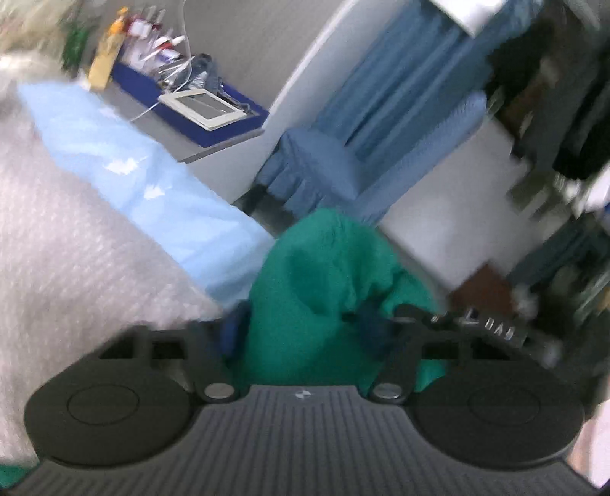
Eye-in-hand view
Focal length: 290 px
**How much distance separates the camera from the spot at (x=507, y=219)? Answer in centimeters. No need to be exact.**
149

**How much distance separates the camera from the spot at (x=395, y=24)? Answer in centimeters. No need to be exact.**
111

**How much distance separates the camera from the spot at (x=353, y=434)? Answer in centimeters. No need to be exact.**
5

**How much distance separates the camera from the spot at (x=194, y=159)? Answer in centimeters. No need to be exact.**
50

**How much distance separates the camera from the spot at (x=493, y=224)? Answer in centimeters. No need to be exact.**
154

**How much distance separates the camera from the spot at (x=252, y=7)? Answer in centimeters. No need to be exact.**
60

